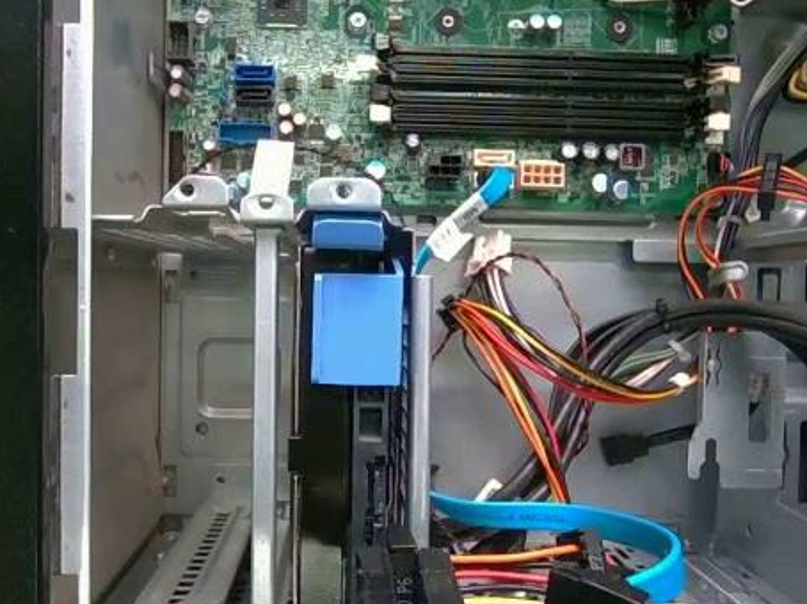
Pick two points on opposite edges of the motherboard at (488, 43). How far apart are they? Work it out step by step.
True size ≈ 24.5 cm
Edges: (167, 43), (731, 43)
Size in the image = 731 - 167 = 564 px
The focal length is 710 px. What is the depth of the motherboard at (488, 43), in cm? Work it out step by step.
Depth = focal length · true size / size in the image = 710 · 24.5 / 564 = 30.8 cm
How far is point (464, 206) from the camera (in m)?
0.256
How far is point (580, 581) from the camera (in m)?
0.118
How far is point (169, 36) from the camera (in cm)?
29.5
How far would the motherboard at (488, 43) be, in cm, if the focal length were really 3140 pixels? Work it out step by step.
Depth = focal length · true size / size in the image = 3140 · 24.5 / 564 = 136.4 cm
